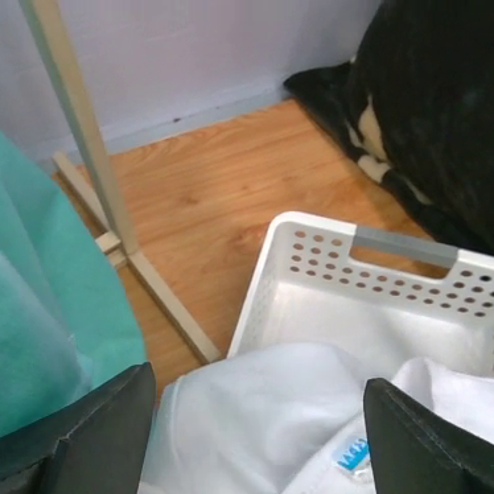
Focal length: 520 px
The gap from the gripper tips to the basket near (473,317) is around 34.5 centimetres.
The lateral offset of the cloth near (276,412) from the gripper fingertips is 0.9 centimetres right.
